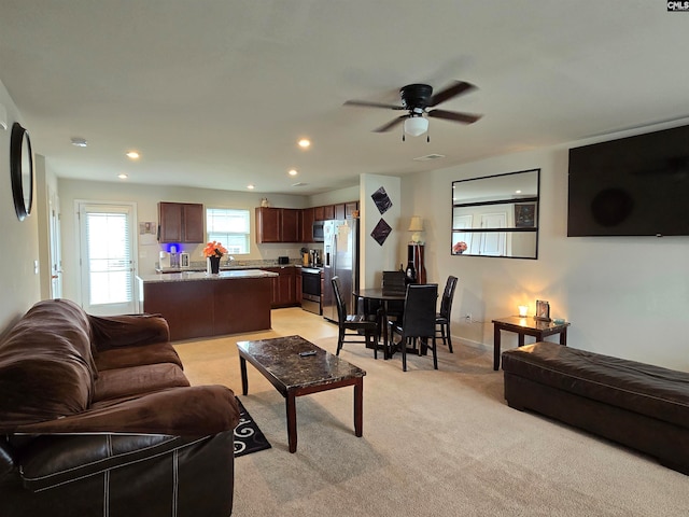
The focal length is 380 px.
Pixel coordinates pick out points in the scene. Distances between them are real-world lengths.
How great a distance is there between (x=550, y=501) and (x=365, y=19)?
8.69ft

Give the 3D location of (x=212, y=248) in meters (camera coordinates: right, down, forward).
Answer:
(-2.00, -0.16, 5.82)

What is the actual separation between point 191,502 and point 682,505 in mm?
2518

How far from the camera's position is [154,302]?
5203 millimetres

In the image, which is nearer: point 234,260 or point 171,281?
point 171,281

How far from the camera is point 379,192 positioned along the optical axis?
608 cm

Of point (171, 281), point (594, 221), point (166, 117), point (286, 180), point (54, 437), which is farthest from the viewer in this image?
point (286, 180)

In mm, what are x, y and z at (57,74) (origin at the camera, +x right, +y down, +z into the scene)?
(-1808, -1157, 2414)

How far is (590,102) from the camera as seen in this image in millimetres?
2906

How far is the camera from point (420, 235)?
19.5 ft

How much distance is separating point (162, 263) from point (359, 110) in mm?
5628

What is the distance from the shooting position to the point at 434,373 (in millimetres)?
4086

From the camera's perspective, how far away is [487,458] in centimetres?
248

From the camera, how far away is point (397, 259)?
6.33 meters

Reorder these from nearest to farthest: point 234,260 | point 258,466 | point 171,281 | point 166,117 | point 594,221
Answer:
point 258,466 → point 166,117 → point 594,221 → point 171,281 → point 234,260

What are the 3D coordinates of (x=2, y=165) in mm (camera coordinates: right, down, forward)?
(-2224, -606, 2492)

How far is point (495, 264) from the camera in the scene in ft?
16.0

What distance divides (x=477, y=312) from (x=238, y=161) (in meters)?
3.75

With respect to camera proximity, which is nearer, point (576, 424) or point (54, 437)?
point (54, 437)

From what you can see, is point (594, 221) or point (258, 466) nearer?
point (258, 466)

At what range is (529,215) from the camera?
446 cm

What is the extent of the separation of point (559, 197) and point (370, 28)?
3248 mm

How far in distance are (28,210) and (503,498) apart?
416 cm
